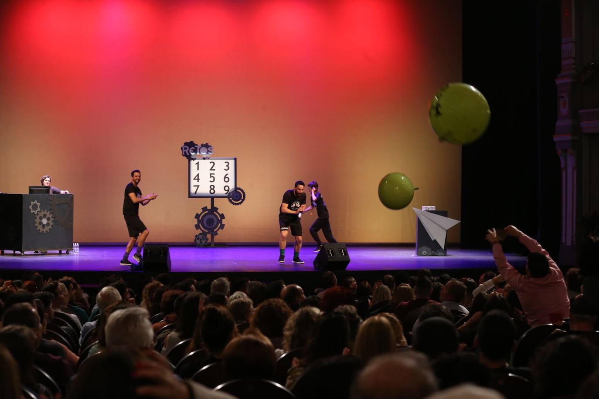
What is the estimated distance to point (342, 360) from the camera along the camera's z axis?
2.25 metres

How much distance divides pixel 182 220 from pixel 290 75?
368 cm

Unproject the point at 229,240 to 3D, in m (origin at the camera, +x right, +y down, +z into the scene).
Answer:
(-1.42, 0.83, 13.64)

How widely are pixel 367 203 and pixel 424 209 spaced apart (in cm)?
227

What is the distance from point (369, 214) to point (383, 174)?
882 mm

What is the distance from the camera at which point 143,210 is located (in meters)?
13.6

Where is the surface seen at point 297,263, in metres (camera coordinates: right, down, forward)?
(-0.04, 0.97, 10.12)

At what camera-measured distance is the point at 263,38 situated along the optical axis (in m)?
13.8

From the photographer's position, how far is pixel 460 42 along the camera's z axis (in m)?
14.1

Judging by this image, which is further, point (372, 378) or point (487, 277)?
point (487, 277)

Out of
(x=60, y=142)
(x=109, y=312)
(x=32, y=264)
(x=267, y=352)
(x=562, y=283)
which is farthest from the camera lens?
(x=60, y=142)

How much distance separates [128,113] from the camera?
13.6m

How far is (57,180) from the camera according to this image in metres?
13.5

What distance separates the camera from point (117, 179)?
1357 centimetres

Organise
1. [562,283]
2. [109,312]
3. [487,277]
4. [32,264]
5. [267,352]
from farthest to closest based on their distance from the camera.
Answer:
1. [32,264]
2. [487,277]
3. [562,283]
4. [109,312]
5. [267,352]

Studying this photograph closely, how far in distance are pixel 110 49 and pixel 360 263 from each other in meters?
6.96

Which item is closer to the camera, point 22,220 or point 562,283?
point 562,283

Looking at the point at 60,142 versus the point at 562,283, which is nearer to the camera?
the point at 562,283

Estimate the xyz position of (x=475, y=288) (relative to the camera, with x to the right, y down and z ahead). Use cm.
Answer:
(171, 86, 654)

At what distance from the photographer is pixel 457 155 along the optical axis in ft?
46.4

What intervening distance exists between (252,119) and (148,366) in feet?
41.2

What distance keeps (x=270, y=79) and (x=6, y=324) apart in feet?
35.9

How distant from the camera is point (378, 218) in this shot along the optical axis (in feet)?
45.8
